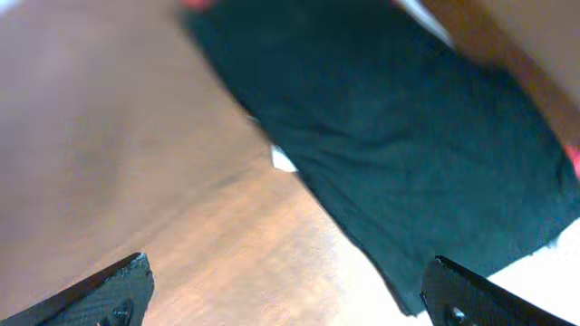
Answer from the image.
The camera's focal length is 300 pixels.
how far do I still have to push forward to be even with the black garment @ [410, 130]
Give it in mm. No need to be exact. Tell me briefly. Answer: Roughly 311 millimeters.
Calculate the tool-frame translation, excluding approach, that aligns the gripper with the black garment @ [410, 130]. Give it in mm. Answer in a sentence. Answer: Move the gripper 165 millimeters to the right and 56 millimeters down.
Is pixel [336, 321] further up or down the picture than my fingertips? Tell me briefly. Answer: In the picture, pixel [336, 321] appears further down.
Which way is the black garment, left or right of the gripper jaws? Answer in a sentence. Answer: That's right.
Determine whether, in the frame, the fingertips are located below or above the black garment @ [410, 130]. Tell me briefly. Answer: In the frame, the fingertips are below the black garment @ [410, 130].
